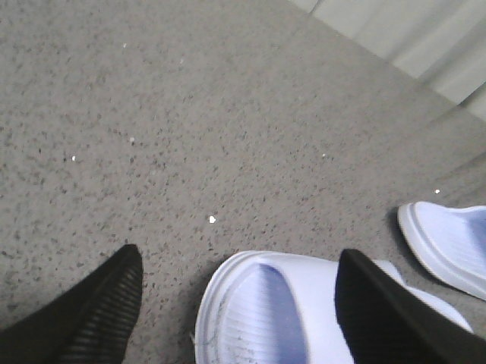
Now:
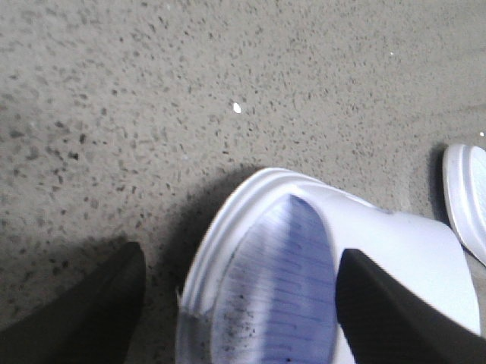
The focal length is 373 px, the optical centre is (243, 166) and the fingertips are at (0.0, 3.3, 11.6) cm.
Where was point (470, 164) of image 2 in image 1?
[417, 216]
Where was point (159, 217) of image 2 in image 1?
[173, 300]
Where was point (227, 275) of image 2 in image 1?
[223, 321]
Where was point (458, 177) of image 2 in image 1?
[412, 228]
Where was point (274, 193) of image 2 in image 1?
[244, 264]
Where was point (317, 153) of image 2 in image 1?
[283, 236]
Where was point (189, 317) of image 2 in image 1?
[202, 348]
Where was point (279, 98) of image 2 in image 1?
[241, 206]
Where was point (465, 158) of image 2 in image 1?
[412, 212]
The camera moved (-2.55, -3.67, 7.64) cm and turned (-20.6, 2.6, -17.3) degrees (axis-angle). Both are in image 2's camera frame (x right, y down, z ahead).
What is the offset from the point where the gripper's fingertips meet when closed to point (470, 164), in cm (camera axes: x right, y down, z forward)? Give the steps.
Match in image 1: (417, 216)
Lens distortion: small
Corrected for the turn = (417, 216) rotated by (20.6, -2.6, 17.3) degrees = (394, 129)
Disparity in x = 394 - 470 = -76 px
Pixels from centre = 394 - 243 = 151 px
Depth = (focal length · move right - pixels from centre · move ahead) / disparity = (373 · (-2.55) - 151 · 7.64) / (-76) = (-951.15 - 1153.64) / (-76) = -2104.79 / (-76) = 27.7 cm
Right of the camera ≈ 16.7 cm
Down from the camera ≈ -0.2 cm
Offset = (right, down, depth) - fingertips = (16.7, -0.2, 27.7) - (0.0, 3.3, 11.6) = (16.7, -3.5, 16.1) cm
Is that point where the fingertips would close? no
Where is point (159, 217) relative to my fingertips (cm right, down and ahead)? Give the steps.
Match in image 1: (173, 300)
Lens distortion: small
Corrected for the turn = (173, 300) rotated by (20.6, -2.6, 17.3) degrees = (144, 135)
Disparity in y = 135 - 217 = -82 px
Pixels from centre = 135 - 166 = -31 px
Depth = (focal length · move down - pixels from centre · move ahead) / disparity = (373 · (-3.67) - (-31) · 7.64) / (-82) = (-1368.91 - (-236.84)) / (-82) = -1132.07 / (-82) = 13.8 cm
Right of the camera = (x - centre x) · depth / focal length = (159 - 243) · 13.8 / 373 = -3.1 cm
Down from the camera = (y - centre y) · depth / focal length = (217 - 166) · 13.8 / 373 = 1.9 cm
Offset = (right, down, depth) - fingertips = (-3.1, 1.9, 13.8) - (0.0, 3.3, 11.6) = (-3.1, -1.4, 2.2) cm
Is that point where the fingertips would close? no
